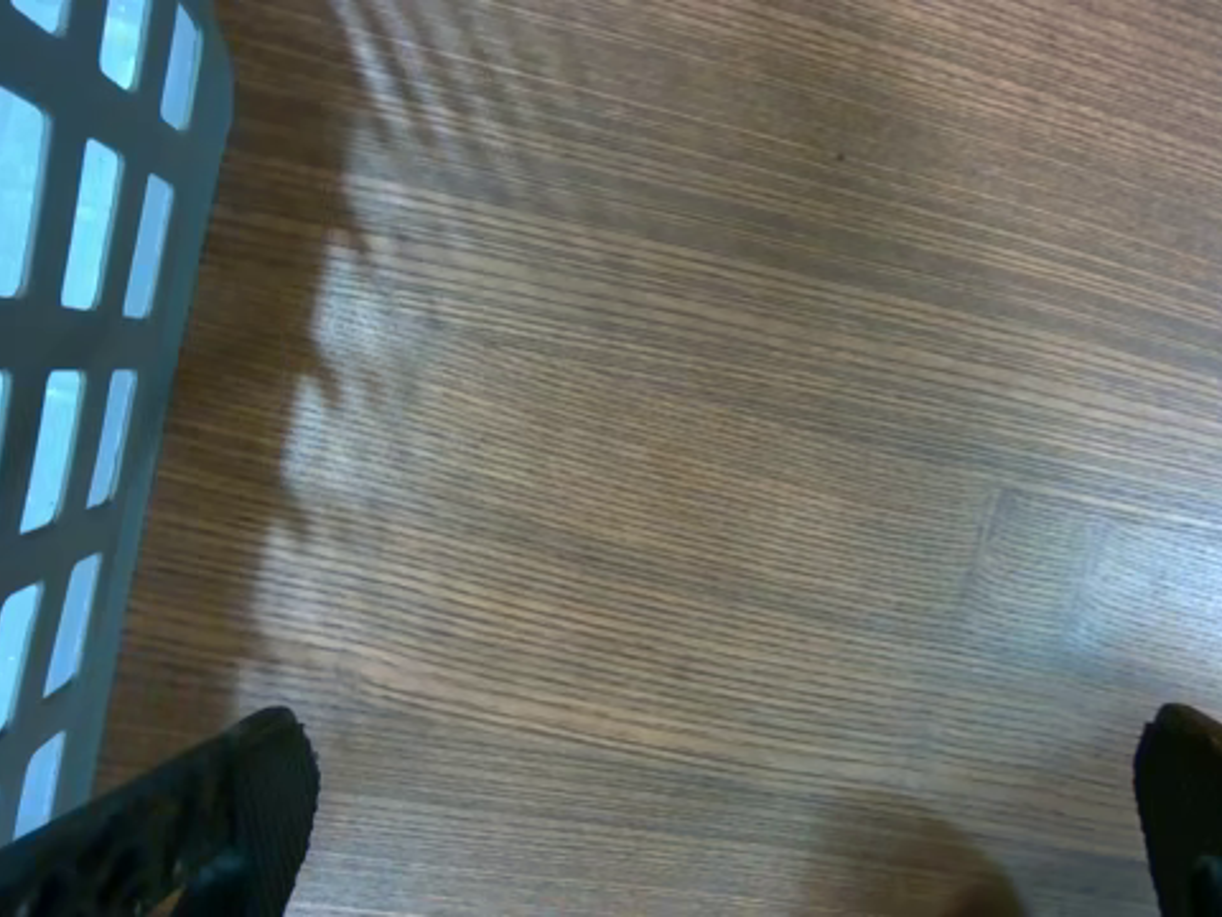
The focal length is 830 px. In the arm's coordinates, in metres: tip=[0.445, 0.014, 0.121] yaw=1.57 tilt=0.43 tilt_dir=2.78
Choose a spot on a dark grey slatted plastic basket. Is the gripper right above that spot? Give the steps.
Dark grey slatted plastic basket: pixel (70, 87)
Spot straight below the gripper: (651, 558)
Offset right in the picture ~ -0.101 m
Offset up in the picture ~ 0.092 m
Picture right, in the arm's axes = (cos(yaw), sin(yaw)) = (cos(1.57), sin(1.57)) = (0.001, 1.000)
Picture up, in the arm's axes = (-sin(yaw), cos(yaw)) = (-1.000, 0.001)
Move = offset right * picture right + offset up * picture up = -0.101 * (0.001, 1.000) + 0.092 * (-1.000, 0.001) = (-0.092, -0.101) m
Goal = tip + move = (0.445, 0.014) + (-0.092, -0.101) = (0.353, -0.087) m
Distance to move = sqrt((-0.092)**2 + (-0.101)**2) = 0.137 m
Lined up (within 0.02 m)? 0.137 >= 0.02, so no
